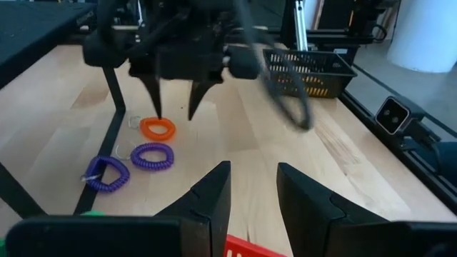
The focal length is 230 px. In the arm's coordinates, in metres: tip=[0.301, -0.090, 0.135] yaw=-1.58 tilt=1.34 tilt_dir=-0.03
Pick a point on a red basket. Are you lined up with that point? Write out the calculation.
Red basket: at (237, 243)
Going straight down, the gripper lands at: (238, 252)
Offset right in the image ≈ 0.000 m
Offset up in the image ≈ 0.005 m
Image right, in the arm's axes = (cos(yaw), sin(yaw)) = (cos(-1.58), sin(-1.58)) = (-0.009, -1.000)
Image up, in the arm's axes = (-sin(yaw), cos(yaw)) = (1.000, -0.009)
Move = offset right × image right + offset up × image up = 0.000 × (-0.009, -1.000) + 0.005 × (1.000, -0.009) = (0.005, 0.000) m
Goal = tip + move = (0.301, -0.090) + (0.005, 0.000) = (0.306, -0.090) m
Distance to move = √(0.005² + 0.000²) = 0.005 m
Lined up (within 0.02 m)? 0.005 < 0.02, so yes
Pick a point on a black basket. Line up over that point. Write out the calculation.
Black basket: at (332, 78)
Going straight down, the gripper lands at: (238, 252)
Offset right in the image ≈ 0.170 m
Offset up in the image ≈ 0.302 m
Image right, in the arm's axes = (cos(yaw), sin(yaw)) = (cos(-1.58), sin(-1.58)) = (-0.009, -1.000)
Image up, in the arm's axes = (-sin(yaw), cos(yaw)) = (1.000, -0.009)
Move = offset right × image right + offset up × image up = 0.170 × (-0.009, -1.000) + 0.302 × (1.000, -0.009) = (0.300, -0.173) m
Goal = tip + move = (0.301, -0.090) + (0.300, -0.173) = (0.601, -0.263) m
Distance to move = √(0.300² + (-0.173)²) = 0.346 m
Lined up before the move (within 0.02 m)? 0.346 ≥ 0.02, so no
